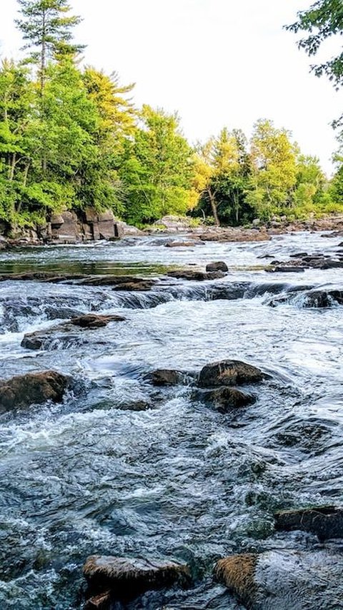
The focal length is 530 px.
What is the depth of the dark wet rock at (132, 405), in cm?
488.3
